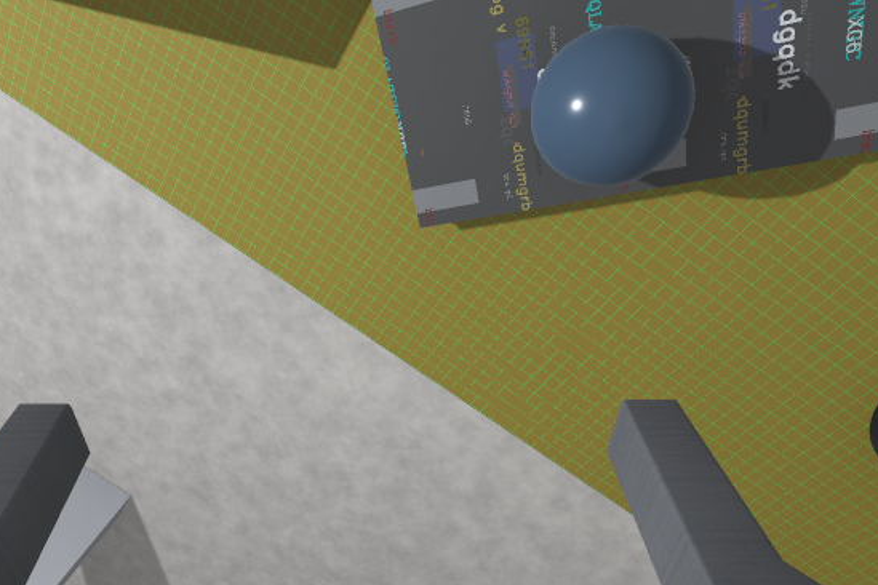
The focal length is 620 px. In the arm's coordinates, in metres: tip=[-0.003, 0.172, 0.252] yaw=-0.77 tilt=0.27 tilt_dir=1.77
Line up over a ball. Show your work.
Ball: at (613, 106)
Going straight down, the gripper lands at: (469, 151)
Offset right in the image ≈ 0.061 m
Offset up in the image ≈ 0.033 m
Image right, in the arm's axes = (cos(yaw), sin(yaw)) = (cos(-0.77), sin(-0.77)) = (0.718, -0.696)
Image up, in the arm's axes = (-sin(yaw), cos(yaw)) = (0.696, 0.718)
Move = offset right × image right + offset up × image up = 0.061 × (0.718, -0.696) + 0.033 × (0.696, 0.718) = (0.067, -0.019) m
Target = tip + move = (-0.003, 0.172) + (0.067, -0.019) = (0.064, 0.153) m
Length of the move = √(0.067² + (-0.019)²) = 0.070 m
Lined up to begin with (within 0.02 m)? 0.070 ≥ 0.02, so no
